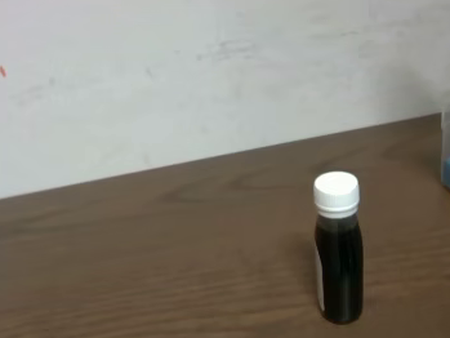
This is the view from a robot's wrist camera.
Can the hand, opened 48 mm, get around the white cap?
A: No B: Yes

B

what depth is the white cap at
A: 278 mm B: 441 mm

A

